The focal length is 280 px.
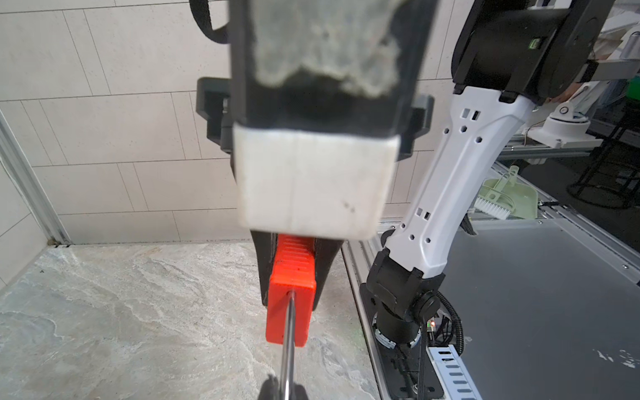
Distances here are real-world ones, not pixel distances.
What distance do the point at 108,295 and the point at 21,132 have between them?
0.389 meters

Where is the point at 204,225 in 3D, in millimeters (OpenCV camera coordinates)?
(-307, 62, 695)

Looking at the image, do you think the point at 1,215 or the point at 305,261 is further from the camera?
the point at 1,215

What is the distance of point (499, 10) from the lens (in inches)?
12.14

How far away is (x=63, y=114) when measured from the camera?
0.531m

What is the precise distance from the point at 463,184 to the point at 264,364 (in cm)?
35.1

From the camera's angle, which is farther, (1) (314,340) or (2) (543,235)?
(2) (543,235)

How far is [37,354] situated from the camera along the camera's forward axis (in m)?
0.374

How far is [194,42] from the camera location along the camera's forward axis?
522 mm

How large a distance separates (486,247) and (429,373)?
1.176 feet

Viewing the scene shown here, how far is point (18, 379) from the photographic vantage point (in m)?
0.339

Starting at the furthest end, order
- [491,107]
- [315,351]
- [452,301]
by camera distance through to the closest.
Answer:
1. [452,301]
2. [315,351]
3. [491,107]

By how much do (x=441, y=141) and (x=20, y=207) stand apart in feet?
2.794

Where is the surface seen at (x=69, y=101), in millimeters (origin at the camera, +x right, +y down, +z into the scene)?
(-515, -190, 524)

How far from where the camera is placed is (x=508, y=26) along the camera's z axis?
29.7cm

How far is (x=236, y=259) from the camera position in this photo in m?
0.594

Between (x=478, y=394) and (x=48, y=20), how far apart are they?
2.935 ft

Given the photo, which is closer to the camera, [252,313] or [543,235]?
[252,313]

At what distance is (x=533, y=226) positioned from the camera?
2.443 feet

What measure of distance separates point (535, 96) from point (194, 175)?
1.948ft

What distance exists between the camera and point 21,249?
543 mm

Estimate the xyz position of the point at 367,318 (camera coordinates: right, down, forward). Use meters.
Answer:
(0.077, 0.193, 0.484)

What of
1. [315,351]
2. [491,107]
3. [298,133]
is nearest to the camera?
[298,133]
